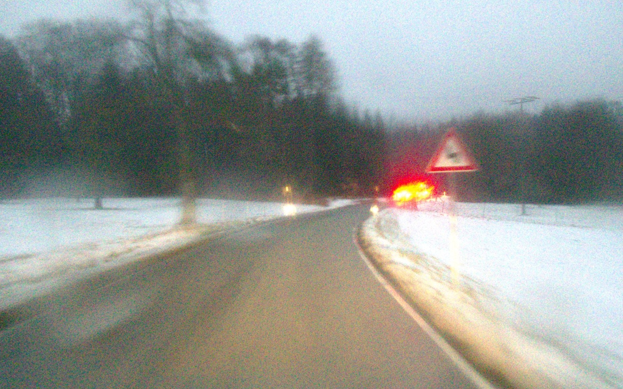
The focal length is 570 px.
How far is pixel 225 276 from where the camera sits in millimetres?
11281

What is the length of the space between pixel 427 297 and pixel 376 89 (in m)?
3.53

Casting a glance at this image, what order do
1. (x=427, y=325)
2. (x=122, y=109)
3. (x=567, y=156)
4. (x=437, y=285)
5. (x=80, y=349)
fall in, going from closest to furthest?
(x=80, y=349)
(x=427, y=325)
(x=567, y=156)
(x=437, y=285)
(x=122, y=109)

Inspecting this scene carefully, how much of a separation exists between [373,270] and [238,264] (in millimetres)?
2984

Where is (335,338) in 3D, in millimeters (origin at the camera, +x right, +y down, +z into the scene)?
(268, 1542, 6455)

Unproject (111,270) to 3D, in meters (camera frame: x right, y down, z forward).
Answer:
(-4.56, 1.65, 13.03)

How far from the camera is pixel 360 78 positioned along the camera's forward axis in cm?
1000

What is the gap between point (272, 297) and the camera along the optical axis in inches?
347

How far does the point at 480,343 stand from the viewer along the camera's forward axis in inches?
251

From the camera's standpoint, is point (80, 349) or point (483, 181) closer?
point (80, 349)

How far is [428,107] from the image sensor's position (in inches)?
395

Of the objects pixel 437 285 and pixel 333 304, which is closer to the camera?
pixel 333 304

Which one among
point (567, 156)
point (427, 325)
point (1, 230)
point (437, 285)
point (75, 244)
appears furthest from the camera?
point (1, 230)

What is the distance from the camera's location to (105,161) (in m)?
60.5

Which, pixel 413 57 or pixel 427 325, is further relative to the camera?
pixel 413 57

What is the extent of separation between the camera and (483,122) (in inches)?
385

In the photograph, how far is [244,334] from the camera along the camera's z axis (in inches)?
259

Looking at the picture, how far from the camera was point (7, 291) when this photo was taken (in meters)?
10.4

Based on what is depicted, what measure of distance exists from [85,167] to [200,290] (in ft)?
180

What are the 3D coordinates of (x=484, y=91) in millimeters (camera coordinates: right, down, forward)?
(2954, -1688, 9827)

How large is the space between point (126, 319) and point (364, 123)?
16.7 ft

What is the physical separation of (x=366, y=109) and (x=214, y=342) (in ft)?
17.2

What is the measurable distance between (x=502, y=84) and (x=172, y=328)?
650cm
